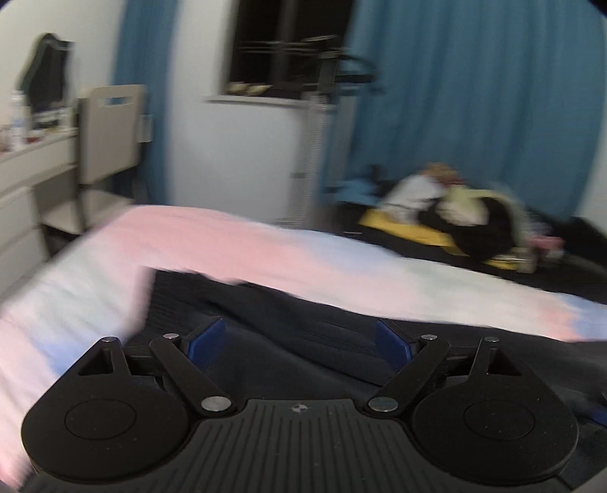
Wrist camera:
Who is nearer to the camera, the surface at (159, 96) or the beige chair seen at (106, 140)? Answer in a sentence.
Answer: Comparing the surface at (159, 96) with the beige chair seen at (106, 140), the nearer to the camera is the beige chair seen at (106, 140).
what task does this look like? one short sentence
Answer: Looks like handling or folding a dark piece of fabric on a bed.
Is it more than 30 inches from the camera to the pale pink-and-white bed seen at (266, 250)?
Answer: no
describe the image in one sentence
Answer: A black gripper with blue-tipped fingers faces a dark garment or cloth spread on a pastel bed, with a desk and chair on the left and a pile of clothes in front of blue curtains at the back.
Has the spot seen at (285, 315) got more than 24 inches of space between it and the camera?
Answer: no
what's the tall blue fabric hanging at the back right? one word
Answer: curtain
